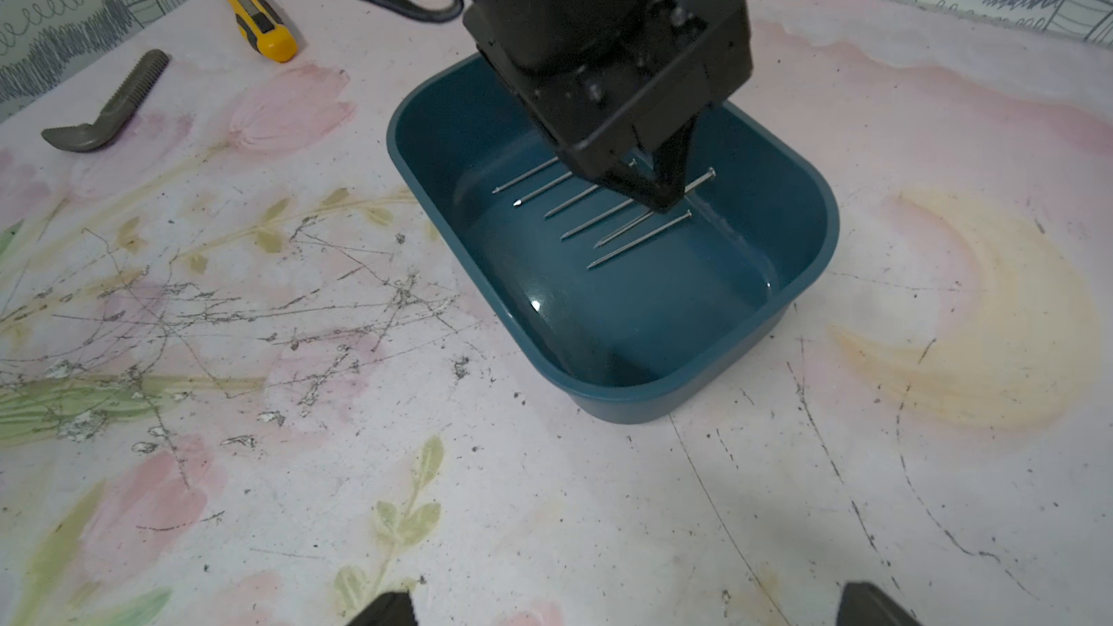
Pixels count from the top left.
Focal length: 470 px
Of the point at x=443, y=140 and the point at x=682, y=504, the point at x=443, y=140 is higher.
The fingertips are 13.1 centimetres off the tabletop.
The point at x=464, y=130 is 3.3 centimetres above the tabletop.
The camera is 23.8 centimetres above the tabletop.
